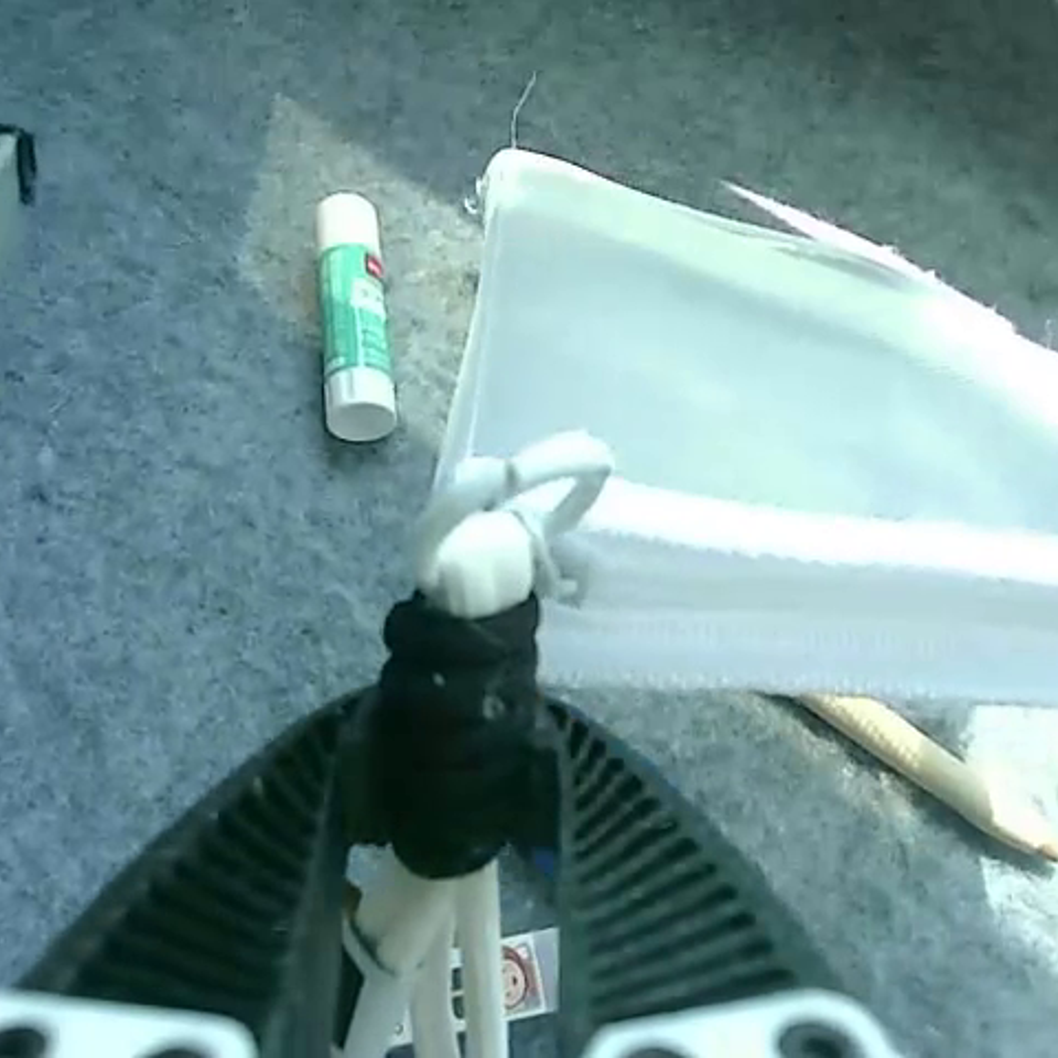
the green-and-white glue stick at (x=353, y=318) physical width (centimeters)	1.9
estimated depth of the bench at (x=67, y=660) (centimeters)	25.9
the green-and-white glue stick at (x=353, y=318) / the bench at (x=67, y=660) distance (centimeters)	12.2
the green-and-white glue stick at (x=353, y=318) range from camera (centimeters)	28.8
